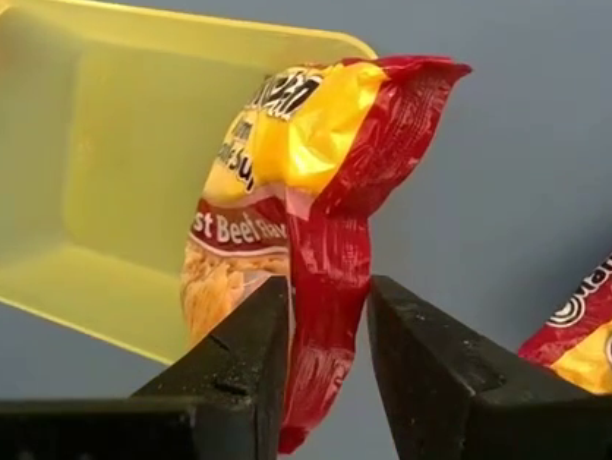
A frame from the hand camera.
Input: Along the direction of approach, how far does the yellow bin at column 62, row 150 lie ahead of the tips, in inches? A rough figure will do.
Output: 6 in.
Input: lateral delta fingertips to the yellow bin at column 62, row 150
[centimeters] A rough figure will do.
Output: 14 cm to the left.
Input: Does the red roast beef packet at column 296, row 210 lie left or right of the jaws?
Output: Left.
